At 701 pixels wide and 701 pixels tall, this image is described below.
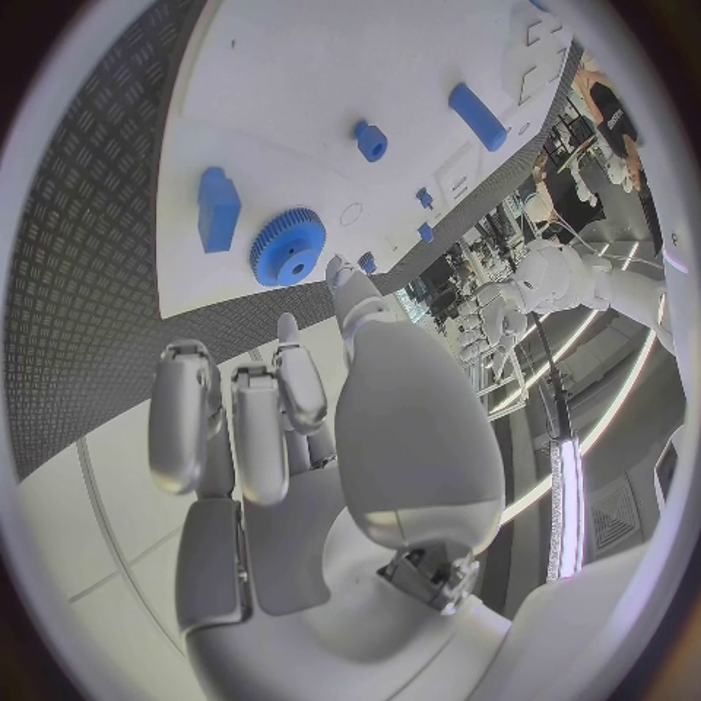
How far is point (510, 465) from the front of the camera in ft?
6.010

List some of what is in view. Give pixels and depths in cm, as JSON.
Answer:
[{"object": "short block", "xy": [221, 209], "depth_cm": 6.0}]

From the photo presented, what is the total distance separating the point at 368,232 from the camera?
20.7 centimetres

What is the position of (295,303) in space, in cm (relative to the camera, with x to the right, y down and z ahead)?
(-6.5, -5.1, 26.1)

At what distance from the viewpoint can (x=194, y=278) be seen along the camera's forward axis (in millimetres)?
108

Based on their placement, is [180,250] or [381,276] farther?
[381,276]

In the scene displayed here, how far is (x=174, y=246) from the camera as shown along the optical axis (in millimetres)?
78

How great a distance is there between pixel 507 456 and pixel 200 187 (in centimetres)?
313.3

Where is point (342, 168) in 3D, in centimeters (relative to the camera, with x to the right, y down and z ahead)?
(-0.1, -9.1, 10.5)

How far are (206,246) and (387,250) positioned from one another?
0.875ft

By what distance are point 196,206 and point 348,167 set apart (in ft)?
0.296

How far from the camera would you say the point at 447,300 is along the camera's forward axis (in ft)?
5.638

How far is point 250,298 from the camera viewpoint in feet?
0.601

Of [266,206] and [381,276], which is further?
[381,276]

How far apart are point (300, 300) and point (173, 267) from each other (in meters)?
0.182

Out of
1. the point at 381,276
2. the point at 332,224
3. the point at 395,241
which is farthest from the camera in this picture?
the point at 381,276

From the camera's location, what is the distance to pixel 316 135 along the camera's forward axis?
0.247 ft

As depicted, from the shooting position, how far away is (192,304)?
4.91 inches
